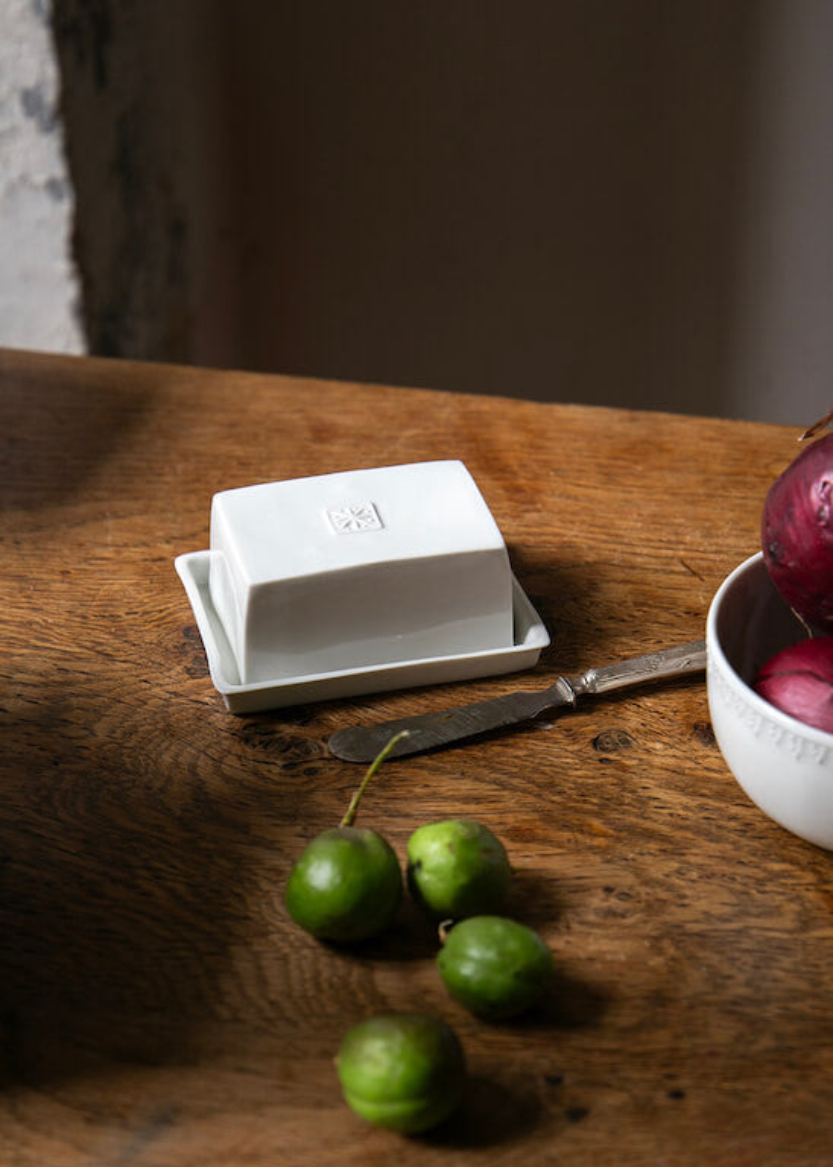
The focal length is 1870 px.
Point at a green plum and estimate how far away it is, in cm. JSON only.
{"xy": [347, 877], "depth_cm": 74.3}
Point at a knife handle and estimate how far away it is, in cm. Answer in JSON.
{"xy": [642, 669], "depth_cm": 90.2}
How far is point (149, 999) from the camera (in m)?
0.740
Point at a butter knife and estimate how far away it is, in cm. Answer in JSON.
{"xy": [513, 707], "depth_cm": 87.7}
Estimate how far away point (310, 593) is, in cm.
87.2
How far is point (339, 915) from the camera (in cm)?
74.3
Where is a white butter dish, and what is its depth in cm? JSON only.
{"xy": [356, 585], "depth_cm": 87.8}
